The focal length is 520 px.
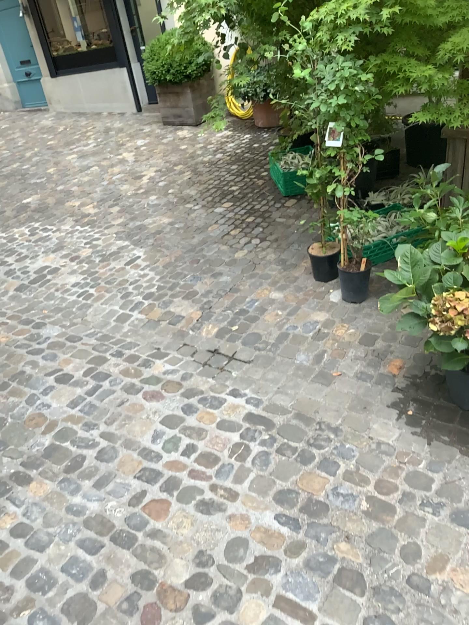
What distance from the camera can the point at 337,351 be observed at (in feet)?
8.59

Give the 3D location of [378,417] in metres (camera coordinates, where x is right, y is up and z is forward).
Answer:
(0.61, -0.47, 2.19)

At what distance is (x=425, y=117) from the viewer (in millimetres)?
2580

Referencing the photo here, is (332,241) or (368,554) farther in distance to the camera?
(332,241)

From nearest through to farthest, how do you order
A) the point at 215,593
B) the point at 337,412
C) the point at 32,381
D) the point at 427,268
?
the point at 215,593 → the point at 427,268 → the point at 337,412 → the point at 32,381

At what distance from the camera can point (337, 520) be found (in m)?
1.77

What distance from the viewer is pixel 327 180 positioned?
2955 mm

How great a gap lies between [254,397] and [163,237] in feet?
6.79

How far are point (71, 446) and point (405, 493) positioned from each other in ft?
4.47

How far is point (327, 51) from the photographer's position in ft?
8.78

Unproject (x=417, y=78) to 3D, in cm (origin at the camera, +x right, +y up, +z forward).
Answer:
(85, 105, 242)

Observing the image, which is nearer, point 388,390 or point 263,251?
point 388,390

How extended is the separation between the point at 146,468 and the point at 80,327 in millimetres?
1295

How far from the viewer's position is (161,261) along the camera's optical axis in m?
3.74

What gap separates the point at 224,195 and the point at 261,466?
10.3 ft

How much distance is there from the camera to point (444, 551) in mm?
1628

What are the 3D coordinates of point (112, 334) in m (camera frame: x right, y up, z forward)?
(-0.69, -0.17, 3.00)

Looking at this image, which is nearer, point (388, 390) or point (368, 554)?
point (368, 554)

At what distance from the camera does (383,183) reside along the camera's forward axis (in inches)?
171

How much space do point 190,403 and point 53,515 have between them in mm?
734

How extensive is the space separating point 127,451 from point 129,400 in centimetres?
33

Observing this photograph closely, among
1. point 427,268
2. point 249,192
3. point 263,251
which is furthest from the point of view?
point 249,192

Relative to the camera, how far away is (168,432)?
7.34 feet
